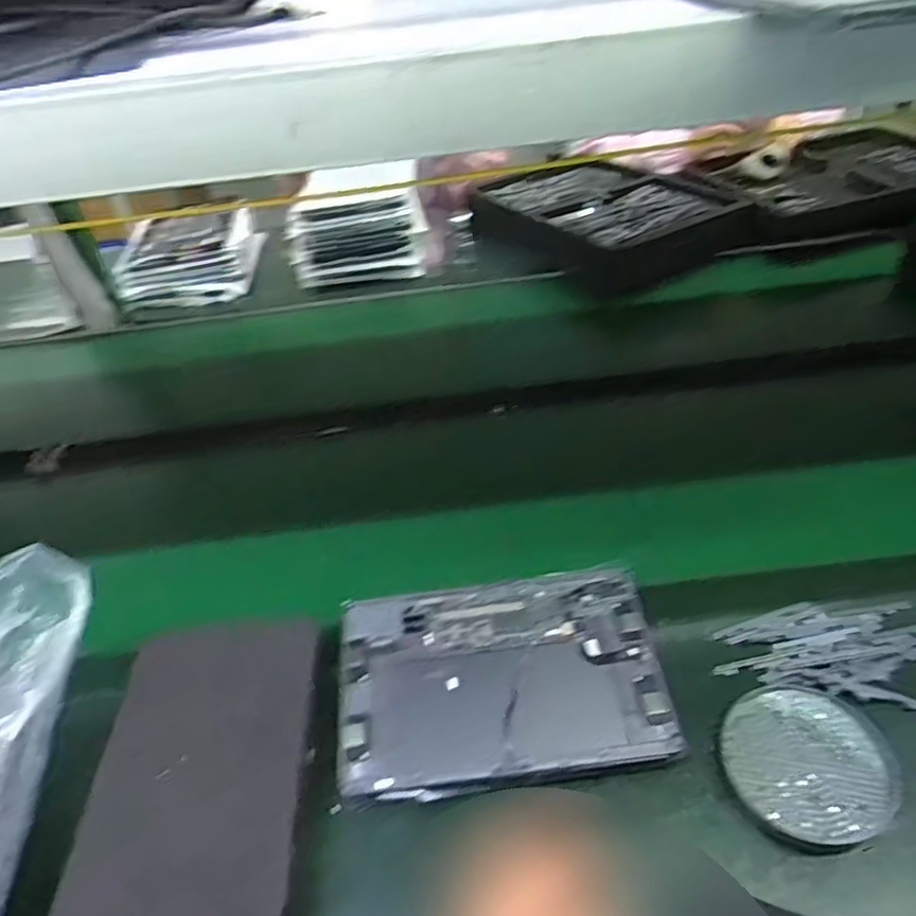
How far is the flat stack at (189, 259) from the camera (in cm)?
121.1
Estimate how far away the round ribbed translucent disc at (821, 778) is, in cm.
53.6
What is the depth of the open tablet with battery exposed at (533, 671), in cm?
58.2
